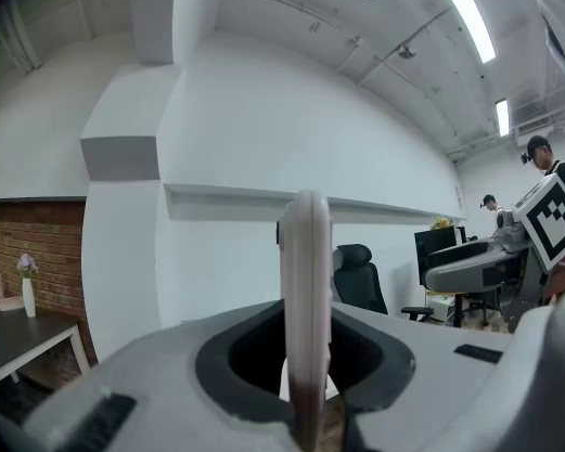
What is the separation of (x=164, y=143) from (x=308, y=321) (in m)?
0.905

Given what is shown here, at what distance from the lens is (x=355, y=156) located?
1.198 m

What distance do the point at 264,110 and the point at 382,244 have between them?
150.1cm

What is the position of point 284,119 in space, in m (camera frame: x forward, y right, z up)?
(1.003, 0.002, 0.729)

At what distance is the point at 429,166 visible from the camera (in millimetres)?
1916

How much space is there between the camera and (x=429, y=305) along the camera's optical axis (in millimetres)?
1536

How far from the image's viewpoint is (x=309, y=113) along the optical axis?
3.612 ft

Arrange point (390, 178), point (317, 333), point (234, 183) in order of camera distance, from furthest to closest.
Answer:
point (390, 178) → point (234, 183) → point (317, 333)

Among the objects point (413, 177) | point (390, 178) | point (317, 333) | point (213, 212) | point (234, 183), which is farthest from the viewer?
point (413, 177)

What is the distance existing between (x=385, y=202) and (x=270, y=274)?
1129 millimetres

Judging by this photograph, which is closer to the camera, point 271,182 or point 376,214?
point 271,182

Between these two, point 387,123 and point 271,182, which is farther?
point 387,123

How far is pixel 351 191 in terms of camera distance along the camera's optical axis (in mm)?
1112

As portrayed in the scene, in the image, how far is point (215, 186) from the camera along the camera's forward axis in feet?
2.636

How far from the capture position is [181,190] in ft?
2.652

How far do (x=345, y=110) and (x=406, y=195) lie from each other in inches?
42.43

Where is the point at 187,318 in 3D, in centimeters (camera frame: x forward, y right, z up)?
(77.1, -52.3, -49.6)

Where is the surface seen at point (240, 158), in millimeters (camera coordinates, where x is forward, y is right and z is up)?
(852, -236, 366)

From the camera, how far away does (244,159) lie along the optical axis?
860 millimetres

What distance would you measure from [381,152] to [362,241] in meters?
0.926

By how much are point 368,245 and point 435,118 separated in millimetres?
2905

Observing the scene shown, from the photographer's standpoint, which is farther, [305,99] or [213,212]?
[305,99]

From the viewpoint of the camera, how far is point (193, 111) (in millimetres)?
786
